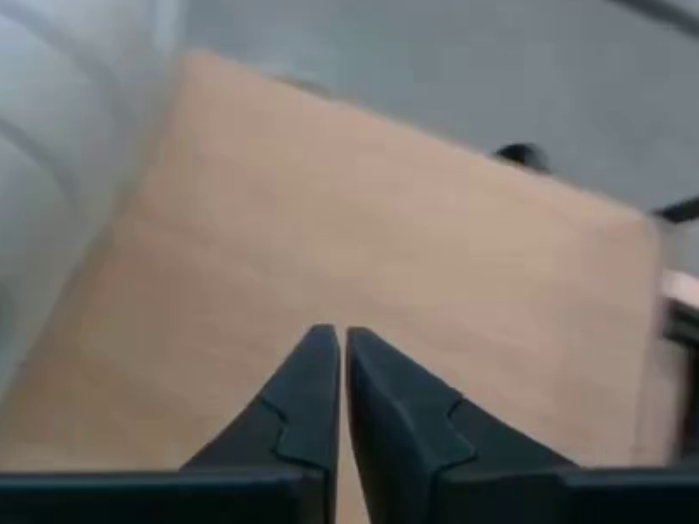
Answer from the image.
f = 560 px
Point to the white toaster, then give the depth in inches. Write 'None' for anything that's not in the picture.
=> None
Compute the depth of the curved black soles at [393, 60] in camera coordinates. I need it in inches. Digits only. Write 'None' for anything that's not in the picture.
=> None
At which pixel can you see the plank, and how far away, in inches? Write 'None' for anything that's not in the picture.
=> [353, 241], 6.8 inches
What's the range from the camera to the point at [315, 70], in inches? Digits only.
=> 44.7
